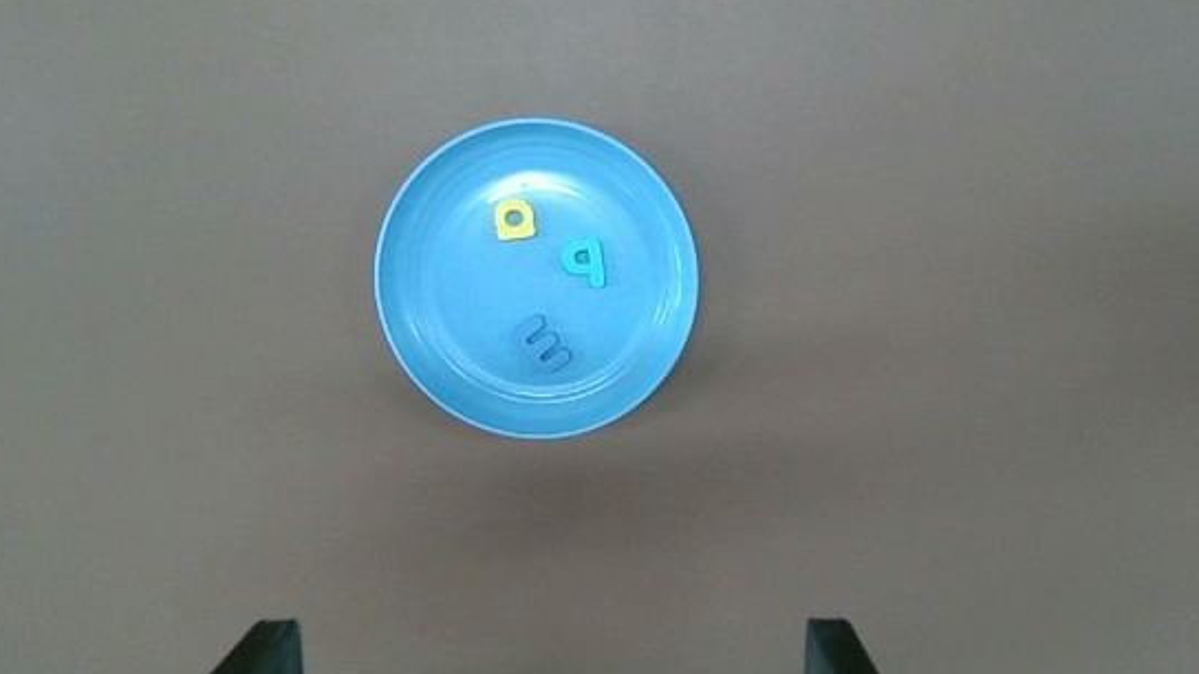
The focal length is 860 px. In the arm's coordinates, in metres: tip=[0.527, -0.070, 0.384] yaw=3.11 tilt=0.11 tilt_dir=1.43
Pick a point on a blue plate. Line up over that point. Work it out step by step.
Blue plate: at (538, 252)
Where the gripper would land: (601, 294)
Error right in the image ≈ -0.038 m
Error up in the image ≈ 0.028 m
Image right, in the arm's axes = (cos(yaw), sin(yaw)) = (cos(3.11), sin(3.11)) = (-1.000, 0.032)
Image up, in the arm's axes = (-sin(yaw), cos(yaw)) = (-0.032, -1.000)
Move = error right × image right + error up × image up = -0.038 × (-1.000, 0.032) + 0.028 × (-0.032, -1.000) = (0.037, -0.029) m
Goal = tip + move = (0.527, -0.070) + (0.037, -0.029) = (0.564, -0.099) m
Distance to move = √(0.037² + (-0.029)²) = 0.047 m
Lined up before the move (within 0.02 m)? 0.047 ≥ 0.02, so no
